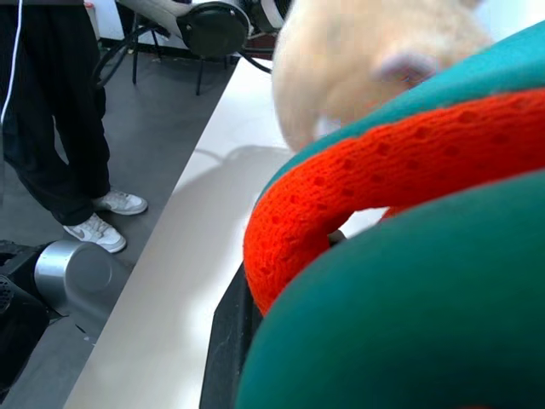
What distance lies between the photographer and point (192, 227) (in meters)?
0.32

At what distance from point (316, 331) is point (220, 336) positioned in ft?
0.08

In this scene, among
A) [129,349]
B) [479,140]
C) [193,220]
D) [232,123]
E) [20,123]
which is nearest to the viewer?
[479,140]

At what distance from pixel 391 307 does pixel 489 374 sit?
21 mm

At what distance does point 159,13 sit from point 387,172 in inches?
12.42

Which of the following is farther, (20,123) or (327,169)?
(20,123)

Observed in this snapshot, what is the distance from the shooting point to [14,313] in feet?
0.88

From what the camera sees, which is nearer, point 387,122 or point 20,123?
point 387,122

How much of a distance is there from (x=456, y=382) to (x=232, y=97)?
1.653 feet

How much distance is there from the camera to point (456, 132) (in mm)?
46

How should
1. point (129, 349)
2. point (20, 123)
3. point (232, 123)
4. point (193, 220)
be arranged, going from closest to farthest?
point (129, 349), point (193, 220), point (232, 123), point (20, 123)

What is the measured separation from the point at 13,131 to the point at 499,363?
103.4 centimetres

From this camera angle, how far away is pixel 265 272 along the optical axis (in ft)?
0.20

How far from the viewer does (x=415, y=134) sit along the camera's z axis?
1.87 inches

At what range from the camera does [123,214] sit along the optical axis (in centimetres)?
114.6

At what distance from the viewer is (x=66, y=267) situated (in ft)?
1.11

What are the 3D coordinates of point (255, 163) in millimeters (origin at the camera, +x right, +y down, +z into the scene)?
(-14, -48, 391)

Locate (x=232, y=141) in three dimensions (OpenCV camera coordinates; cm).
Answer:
(-4.4, -7.8, 42.0)

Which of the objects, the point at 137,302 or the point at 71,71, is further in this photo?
the point at 71,71

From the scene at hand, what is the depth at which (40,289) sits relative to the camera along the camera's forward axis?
337 mm

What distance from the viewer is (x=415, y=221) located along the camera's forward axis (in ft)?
0.16

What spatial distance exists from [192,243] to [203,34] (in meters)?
0.19

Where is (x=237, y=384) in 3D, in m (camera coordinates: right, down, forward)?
(-0.006, 0.032, 0.059)
